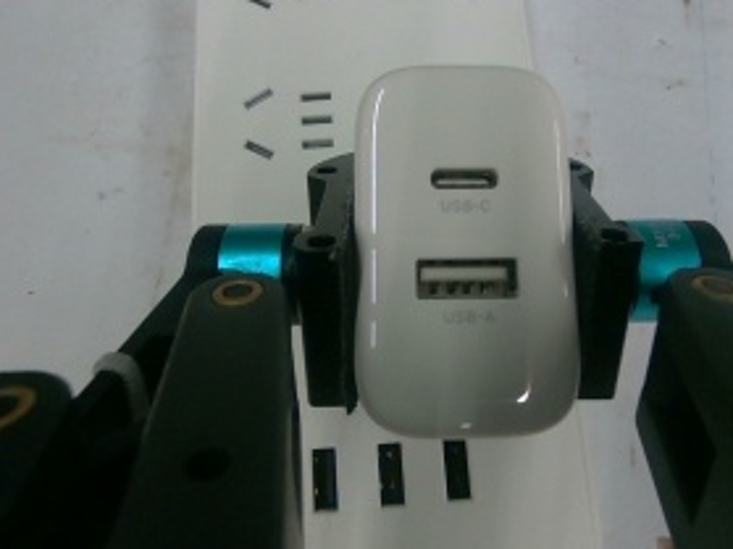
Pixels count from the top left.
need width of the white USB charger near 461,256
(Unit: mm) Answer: 32 mm
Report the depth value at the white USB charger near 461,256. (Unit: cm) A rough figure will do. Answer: 9 cm
